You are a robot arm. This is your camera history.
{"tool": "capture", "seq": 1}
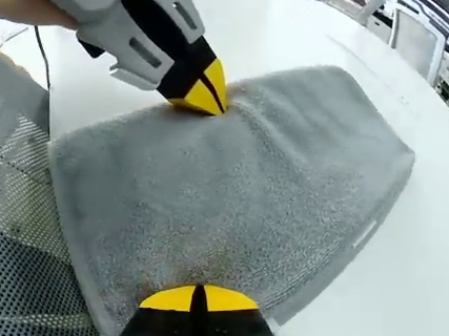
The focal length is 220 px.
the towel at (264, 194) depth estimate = 145 mm
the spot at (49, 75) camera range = 214 mm
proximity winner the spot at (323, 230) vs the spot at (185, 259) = The spot at (185, 259)
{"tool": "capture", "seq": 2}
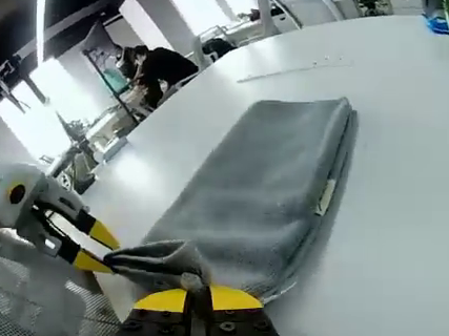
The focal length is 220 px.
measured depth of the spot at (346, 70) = 361 mm
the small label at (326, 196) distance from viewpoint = 188 mm
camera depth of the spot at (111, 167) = 619 mm
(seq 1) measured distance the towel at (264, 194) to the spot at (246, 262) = 45 mm
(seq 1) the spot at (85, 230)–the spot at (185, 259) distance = 66 mm
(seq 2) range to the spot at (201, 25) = 4615 mm
